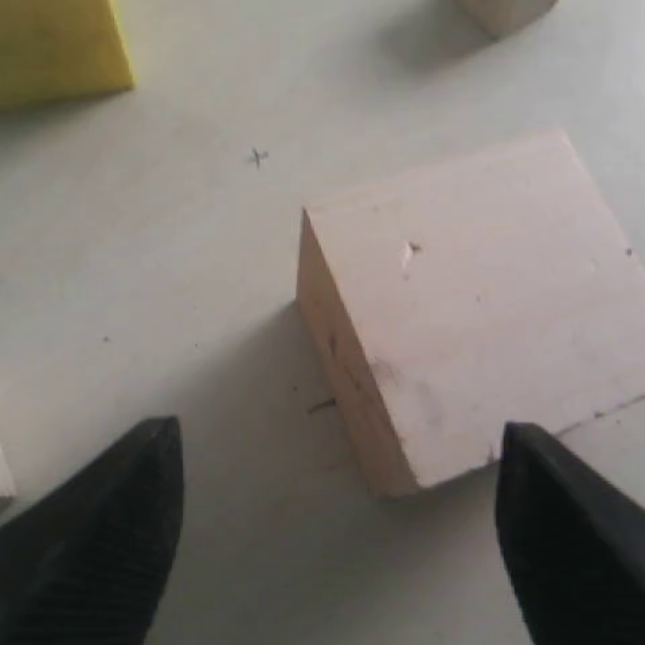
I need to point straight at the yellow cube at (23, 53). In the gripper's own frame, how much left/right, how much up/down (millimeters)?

118 mm left, 68 mm up

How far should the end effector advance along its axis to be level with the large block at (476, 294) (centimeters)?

5.5 cm

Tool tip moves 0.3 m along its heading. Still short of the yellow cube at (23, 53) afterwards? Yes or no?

no

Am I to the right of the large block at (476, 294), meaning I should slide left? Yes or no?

no

